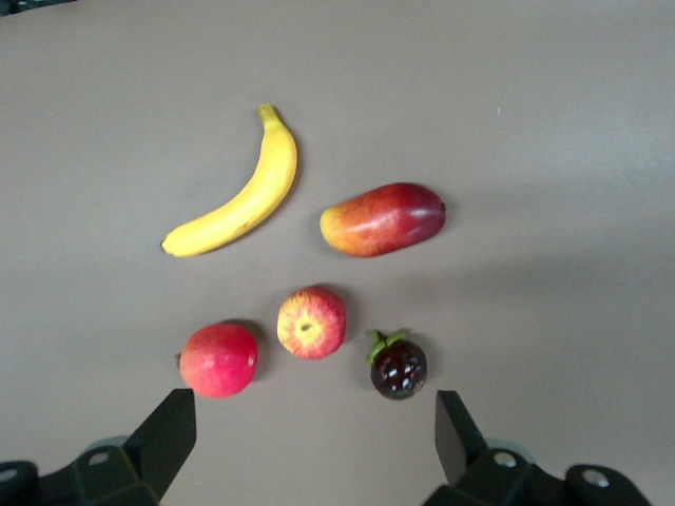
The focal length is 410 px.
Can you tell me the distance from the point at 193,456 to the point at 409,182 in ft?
1.36

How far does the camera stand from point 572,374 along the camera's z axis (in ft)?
1.42

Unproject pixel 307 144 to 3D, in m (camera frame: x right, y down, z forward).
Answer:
(-0.035, -0.120, 0.434)

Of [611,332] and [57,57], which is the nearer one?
[611,332]

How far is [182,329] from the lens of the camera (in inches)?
18.77

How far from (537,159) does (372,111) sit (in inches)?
6.84

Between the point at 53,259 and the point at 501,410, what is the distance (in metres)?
0.55

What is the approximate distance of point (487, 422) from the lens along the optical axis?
450 millimetres

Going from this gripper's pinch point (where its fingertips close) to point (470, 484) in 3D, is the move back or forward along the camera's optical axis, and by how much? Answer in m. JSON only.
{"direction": "back", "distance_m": 0.072}

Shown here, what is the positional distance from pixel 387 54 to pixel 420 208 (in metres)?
0.17

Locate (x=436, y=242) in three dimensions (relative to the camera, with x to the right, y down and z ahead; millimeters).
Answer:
(100, -15, 432)

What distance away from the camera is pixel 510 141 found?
411mm

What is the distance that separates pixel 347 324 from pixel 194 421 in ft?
1.02

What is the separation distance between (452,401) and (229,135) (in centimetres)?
38.7

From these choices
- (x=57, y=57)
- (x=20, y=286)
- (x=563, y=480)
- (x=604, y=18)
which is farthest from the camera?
(x=20, y=286)

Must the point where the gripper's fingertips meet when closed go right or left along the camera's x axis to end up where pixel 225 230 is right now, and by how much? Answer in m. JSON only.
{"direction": "left", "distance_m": 0.108}

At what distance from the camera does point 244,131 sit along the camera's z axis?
43.9 centimetres

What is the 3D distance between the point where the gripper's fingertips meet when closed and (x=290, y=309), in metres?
0.23

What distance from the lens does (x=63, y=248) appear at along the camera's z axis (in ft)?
1.57

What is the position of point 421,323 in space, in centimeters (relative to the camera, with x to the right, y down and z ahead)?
(8.7, 7.1, 44.4)

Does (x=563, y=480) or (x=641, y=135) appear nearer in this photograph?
(x=563, y=480)

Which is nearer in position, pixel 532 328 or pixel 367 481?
pixel 532 328

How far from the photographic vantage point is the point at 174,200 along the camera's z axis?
458 mm

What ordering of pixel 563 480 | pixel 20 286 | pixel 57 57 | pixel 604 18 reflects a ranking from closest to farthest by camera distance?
pixel 563 480 < pixel 604 18 < pixel 57 57 < pixel 20 286

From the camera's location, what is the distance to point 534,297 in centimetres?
42.8

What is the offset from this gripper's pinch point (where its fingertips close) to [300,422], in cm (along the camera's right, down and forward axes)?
(-3.7, 13.0, 31.1)

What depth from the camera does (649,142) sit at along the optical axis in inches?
15.63
